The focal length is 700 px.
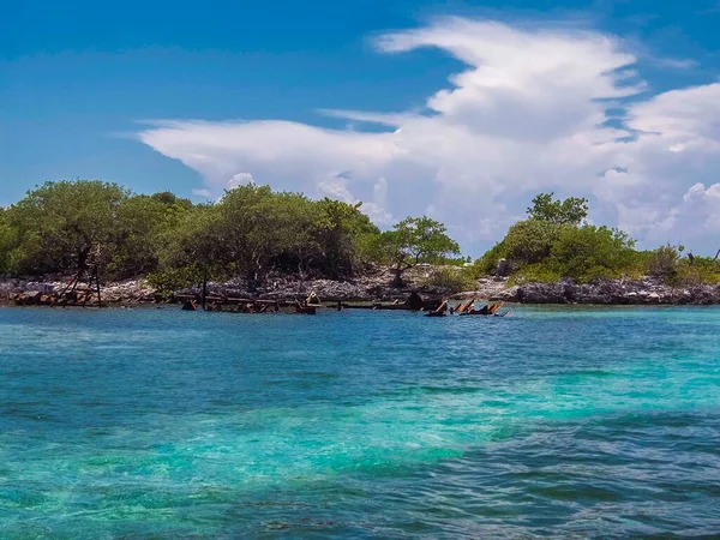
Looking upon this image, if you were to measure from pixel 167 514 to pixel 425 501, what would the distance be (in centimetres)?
354

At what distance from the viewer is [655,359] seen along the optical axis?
1205 inches

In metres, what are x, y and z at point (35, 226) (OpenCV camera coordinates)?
(-36.60, -4.94, 79.25)

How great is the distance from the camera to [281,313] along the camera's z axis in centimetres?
6256

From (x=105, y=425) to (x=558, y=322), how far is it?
4506 cm

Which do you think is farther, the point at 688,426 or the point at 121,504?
the point at 688,426

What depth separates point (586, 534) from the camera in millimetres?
8547

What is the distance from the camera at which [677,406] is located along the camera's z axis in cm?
1833

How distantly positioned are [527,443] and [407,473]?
3.35 m

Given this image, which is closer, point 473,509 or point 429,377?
point 473,509

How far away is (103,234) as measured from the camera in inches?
3105

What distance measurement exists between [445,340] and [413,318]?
770 inches

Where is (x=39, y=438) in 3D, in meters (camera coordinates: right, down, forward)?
(-6.32, 3.32, 13.83)

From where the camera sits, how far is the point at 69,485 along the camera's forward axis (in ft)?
35.0

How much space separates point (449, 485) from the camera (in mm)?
10805

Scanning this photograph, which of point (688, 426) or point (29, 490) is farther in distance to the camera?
point (688, 426)

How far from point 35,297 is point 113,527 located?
6650 cm

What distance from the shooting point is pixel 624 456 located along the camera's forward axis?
12586 mm

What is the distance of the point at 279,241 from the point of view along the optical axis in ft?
238

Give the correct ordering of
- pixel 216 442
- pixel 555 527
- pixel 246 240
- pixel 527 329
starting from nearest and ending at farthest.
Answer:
1. pixel 555 527
2. pixel 216 442
3. pixel 527 329
4. pixel 246 240

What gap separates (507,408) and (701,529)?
9322 millimetres

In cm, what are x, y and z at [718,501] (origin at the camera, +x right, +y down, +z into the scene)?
(506, 327, 994)

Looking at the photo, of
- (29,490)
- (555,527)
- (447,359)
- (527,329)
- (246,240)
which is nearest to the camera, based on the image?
(555,527)
